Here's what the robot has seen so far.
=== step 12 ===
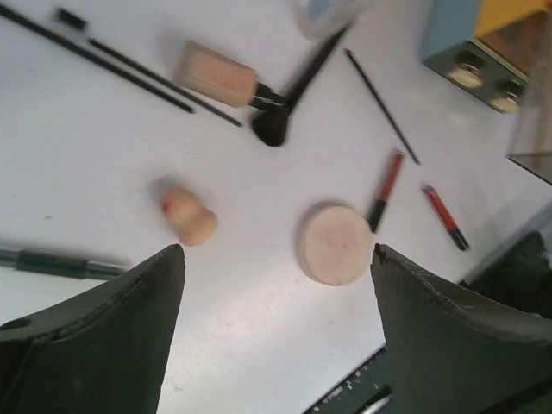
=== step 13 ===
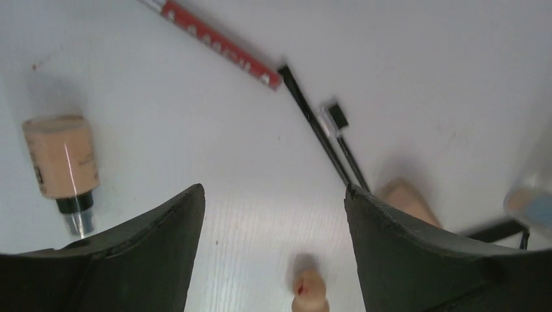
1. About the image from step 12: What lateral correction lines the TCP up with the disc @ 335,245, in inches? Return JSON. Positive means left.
{"left_in": -2.4}
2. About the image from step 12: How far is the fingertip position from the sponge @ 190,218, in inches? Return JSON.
{"value_in": 7.1}
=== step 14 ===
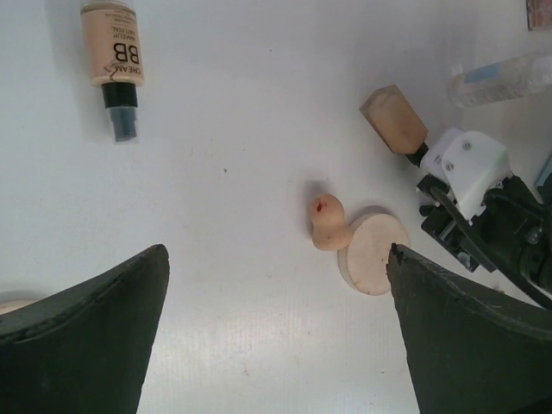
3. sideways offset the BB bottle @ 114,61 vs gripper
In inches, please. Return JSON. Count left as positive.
{"left_in": 4.4}
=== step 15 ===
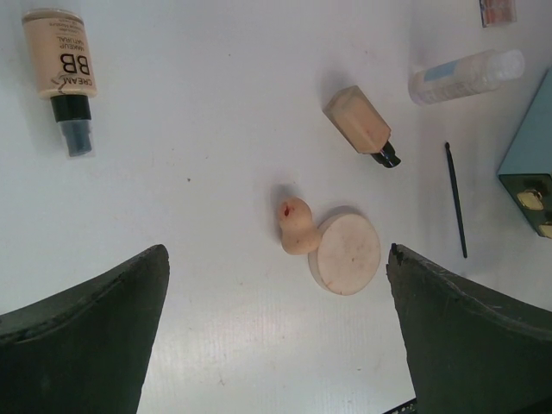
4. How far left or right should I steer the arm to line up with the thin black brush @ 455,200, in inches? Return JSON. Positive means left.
{"left_in": -9.3}
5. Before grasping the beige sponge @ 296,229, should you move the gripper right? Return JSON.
{"value": true}
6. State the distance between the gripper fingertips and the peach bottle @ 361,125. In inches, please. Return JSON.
{"value_in": 10.1}
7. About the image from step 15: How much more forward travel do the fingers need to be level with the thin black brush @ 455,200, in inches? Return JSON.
{"value_in": 9.5}
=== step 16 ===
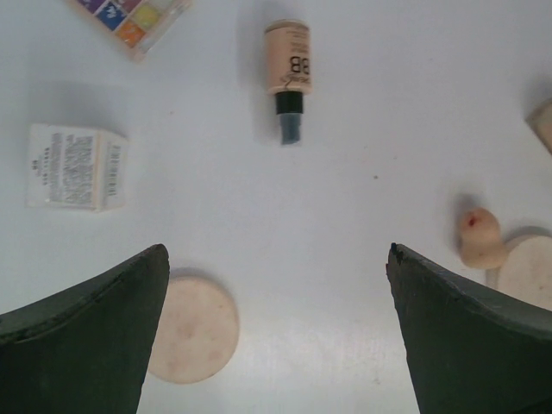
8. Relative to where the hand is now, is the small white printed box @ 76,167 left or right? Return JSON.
{"value": "left"}
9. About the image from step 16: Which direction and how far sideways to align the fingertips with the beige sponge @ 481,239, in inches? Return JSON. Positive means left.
{"left_in": -6.9}
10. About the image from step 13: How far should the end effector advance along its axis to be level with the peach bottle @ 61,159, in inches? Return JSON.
{"value_in": 1.4}
